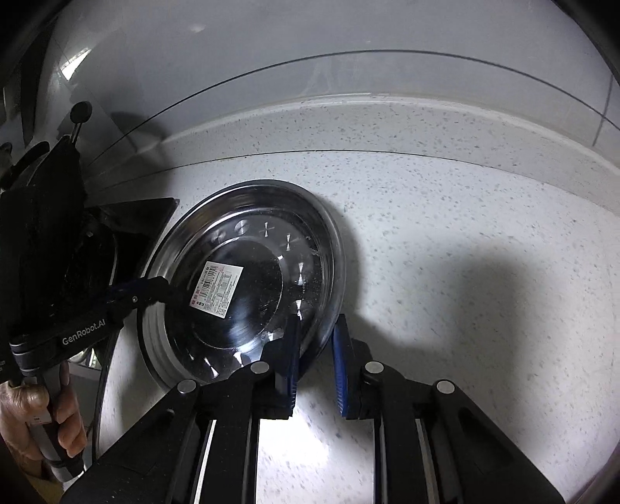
please estimate depth for the barcode sticker @ (218,286)
Depth: 164 millimeters.
Find how much deeper the speckled tabletop @ (446,240) is than the point at (365,461) in this image.
Roughly 46 millimeters farther from the camera.
If you measured from the camera, would the steel plate @ (248,279) or the black hob @ (132,217) be closer?
Closer: the steel plate
